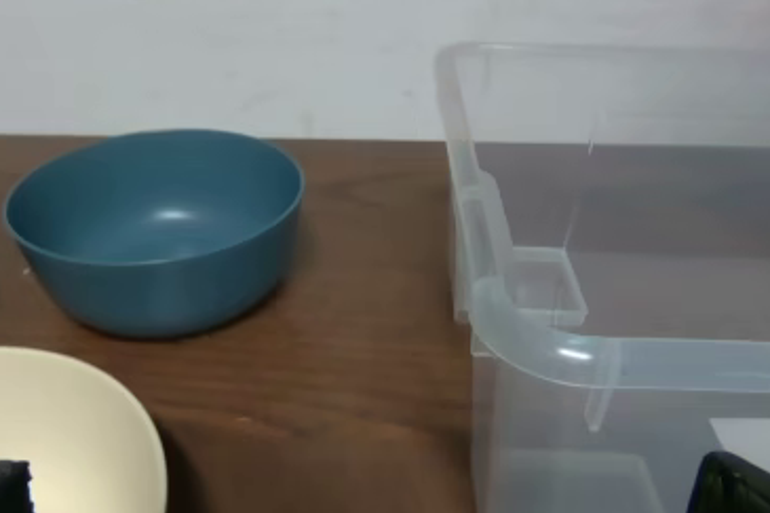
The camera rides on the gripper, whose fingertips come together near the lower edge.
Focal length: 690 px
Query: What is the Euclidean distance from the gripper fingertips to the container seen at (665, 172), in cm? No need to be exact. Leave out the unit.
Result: 38
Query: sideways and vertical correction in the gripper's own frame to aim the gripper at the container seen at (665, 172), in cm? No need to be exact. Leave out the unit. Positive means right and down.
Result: 19, 7
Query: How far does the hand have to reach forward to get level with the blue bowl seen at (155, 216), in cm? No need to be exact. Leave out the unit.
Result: 36
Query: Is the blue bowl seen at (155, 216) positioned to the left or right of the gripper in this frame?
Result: left
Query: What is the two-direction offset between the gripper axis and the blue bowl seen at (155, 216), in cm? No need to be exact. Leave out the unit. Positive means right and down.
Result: -13, 11
